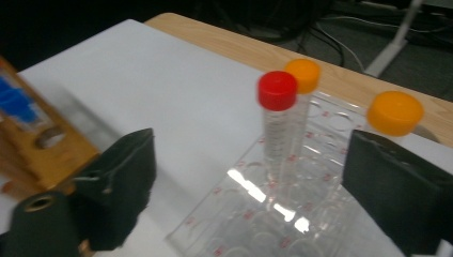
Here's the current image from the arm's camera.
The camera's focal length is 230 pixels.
### Should I advise someone starting from the blue cap @ (14, 100) to search to the left in the image for the red cap @ (277, 82)?
no

### If this photo were printed on clear film and viewed from the front, would the red cap @ (277, 82) be on the right or left of the orange cap @ (395, 110)?
left

### Suppose the orange cap @ (395, 110) gets towed away from the blue cap @ (14, 100). Which side of the orange cap @ (395, 110) is at the front, right or left?
right

